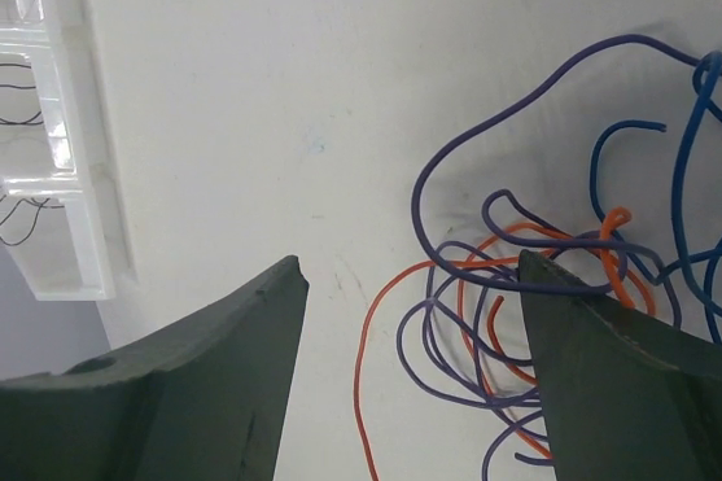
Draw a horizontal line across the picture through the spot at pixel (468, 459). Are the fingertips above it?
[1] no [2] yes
[2]
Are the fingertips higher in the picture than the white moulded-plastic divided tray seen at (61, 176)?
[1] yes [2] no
[2]
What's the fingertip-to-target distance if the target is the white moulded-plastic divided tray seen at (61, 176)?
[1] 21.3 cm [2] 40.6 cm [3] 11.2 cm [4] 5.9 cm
[2]
